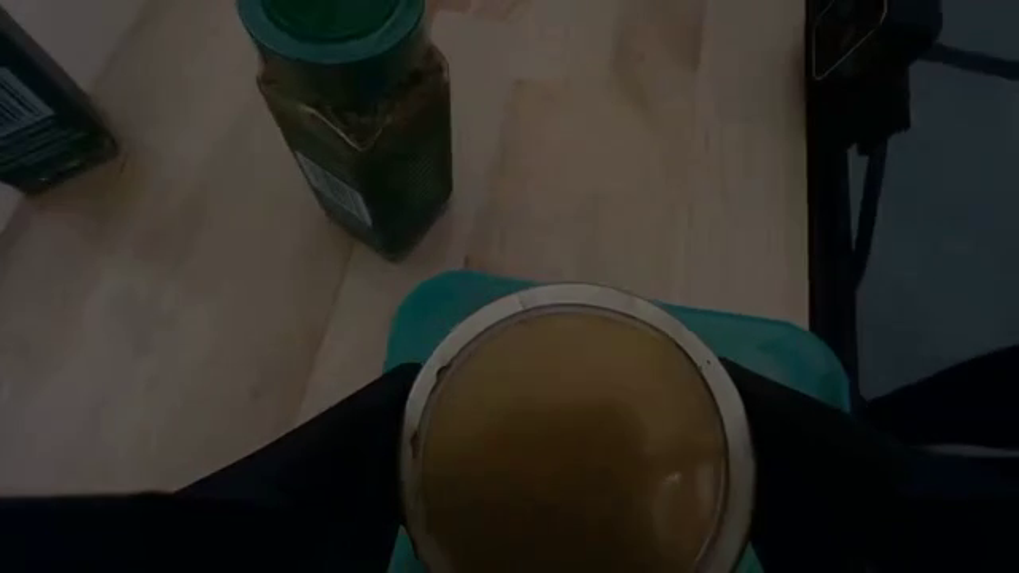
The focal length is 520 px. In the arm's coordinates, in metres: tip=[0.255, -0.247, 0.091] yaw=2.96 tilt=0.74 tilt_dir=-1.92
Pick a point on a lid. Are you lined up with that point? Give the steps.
Lid: pixel (578, 460)
Where the gripper would land if lowered vertically: (560, 380)
Error right in the image ≈ -0.003 m
Error up in the image ≈ -0.018 m
Image right, in the arm's axes = (cos(yaw), sin(yaw)) = (cos(2.96), sin(2.96)) = (-0.984, 0.181)
Image up, in the arm's axes = (-sin(yaw), cos(yaw)) = (-0.181, -0.984)
Move = error right × image right + error up × image up = -0.003 × (-0.984, 0.181) + (-0.018) × (-0.181, -0.984) = (0.006, 0.017) m
Goal = tip + move = (0.255, -0.247) + (0.006, 0.017) = (0.261, -0.230) m
Distance to move = √(0.006² + 0.017²) = 0.018 m
Lined up (within 0.02 m)? 0.018 < 0.02, so yes
